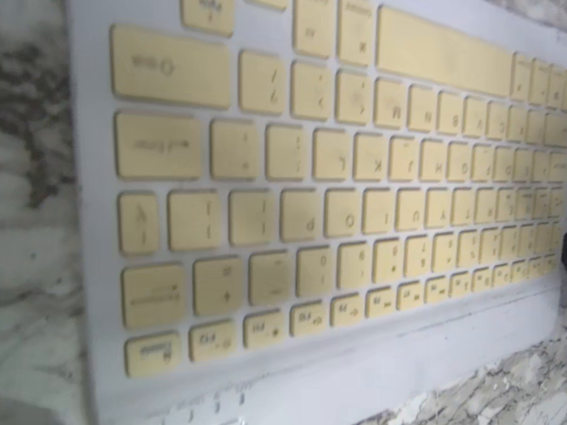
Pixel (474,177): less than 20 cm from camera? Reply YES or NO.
YES.
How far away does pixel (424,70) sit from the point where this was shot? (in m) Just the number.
0.146
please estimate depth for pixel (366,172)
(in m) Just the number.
0.133
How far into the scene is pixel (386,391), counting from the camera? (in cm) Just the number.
15.4
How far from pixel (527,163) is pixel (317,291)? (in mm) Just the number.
136
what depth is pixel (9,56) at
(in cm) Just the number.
7.6
